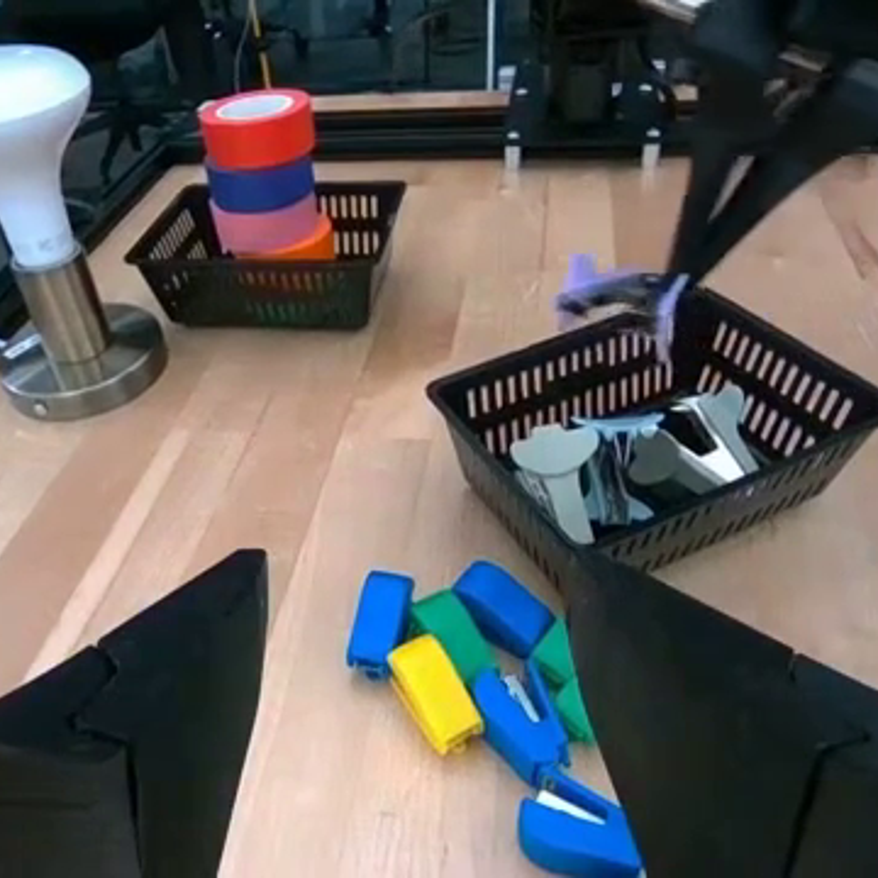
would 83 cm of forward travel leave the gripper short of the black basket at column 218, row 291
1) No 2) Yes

1

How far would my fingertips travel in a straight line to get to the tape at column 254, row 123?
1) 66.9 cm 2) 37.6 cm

2

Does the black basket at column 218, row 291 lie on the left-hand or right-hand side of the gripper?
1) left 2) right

1

